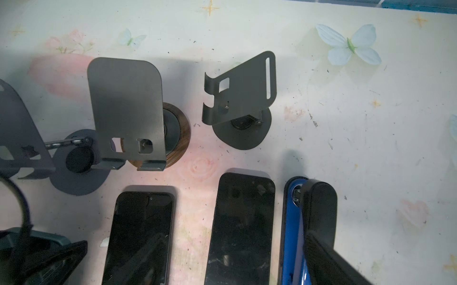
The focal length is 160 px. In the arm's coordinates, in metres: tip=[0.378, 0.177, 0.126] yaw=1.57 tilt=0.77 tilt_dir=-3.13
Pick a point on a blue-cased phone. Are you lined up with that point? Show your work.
Blue-cased phone: at (290, 234)
Spot straight below the gripper: (232, 221)
Offset right in the image ≈ 0.068 m
Offset up in the image ≈ -0.015 m
Image right, in the arm's axes = (cos(yaw), sin(yaw)) = (cos(1.57), sin(1.57)) = (0.001, 1.000)
Image up, in the arm's axes = (-sin(yaw), cos(yaw)) = (-1.000, 0.001)
Move = offset right · image right + offset up · image up = 0.068 · (0.001, 1.000) + (-0.015) · (-1.000, 0.001) = (0.015, 0.068) m
Goal = tip + move = (0.378, 0.177) + (0.015, 0.068) = (0.393, 0.245) m
Length of the move = √(0.015² + 0.068²) = 0.070 m
Lined up (within 0.02 m)? 0.070 ≥ 0.02, so no
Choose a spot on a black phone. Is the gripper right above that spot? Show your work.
Black phone: at (141, 234)
Spot straight below the gripper: (232, 221)
Offset right in the image ≈ -0.109 m
Offset up in the image ≈ -0.013 m
Image right, in the arm's axes = (cos(yaw), sin(yaw)) = (cos(1.57), sin(1.57)) = (0.001, 1.000)
Image up, in the arm's axes = (-sin(yaw), cos(yaw)) = (-1.000, 0.001)
Move = offset right · image right + offset up · image up = -0.109 · (0.001, 1.000) + (-0.013) · (-1.000, 0.001) = (0.013, -0.109) m
Goal = tip + move = (0.378, 0.177) + (0.013, -0.109) = (0.391, 0.068) m
Length of the move = √(0.013² + (-0.109)²) = 0.110 m
Lined up (within 0.02 m)? 0.110 ≥ 0.02, so no
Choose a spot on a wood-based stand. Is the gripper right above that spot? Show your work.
Wood-based stand: at (128, 106)
Spot straight below the gripper: (232, 221)
Offset right in the image ≈ -0.102 m
Offset up in the image ≈ 0.107 m
Image right, in the arm's axes = (cos(yaw), sin(yaw)) = (cos(1.57), sin(1.57)) = (0.001, 1.000)
Image up, in the arm's axes = (-sin(yaw), cos(yaw)) = (-1.000, 0.001)
Move = offset right · image right + offset up · image up = -0.102 · (0.001, 1.000) + 0.107 · (-1.000, 0.001) = (-0.107, -0.102) m
Goal = tip + move = (0.378, 0.177) + (-0.107, -0.102) = (0.271, 0.075) m
Length of the move = √((-0.107)² + (-0.102)²) = 0.148 m
Lined up (within 0.02 m)? 0.148 ≥ 0.02, so no
